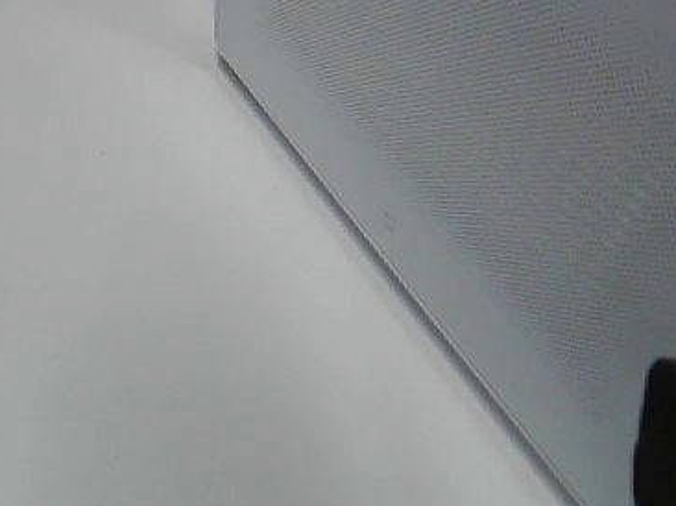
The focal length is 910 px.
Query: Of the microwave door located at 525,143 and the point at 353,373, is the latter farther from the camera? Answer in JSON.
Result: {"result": true}
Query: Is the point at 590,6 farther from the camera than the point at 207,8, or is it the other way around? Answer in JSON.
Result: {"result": "point at 207,8"}
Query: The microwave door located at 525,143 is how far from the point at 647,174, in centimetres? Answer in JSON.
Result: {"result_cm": 5.3}
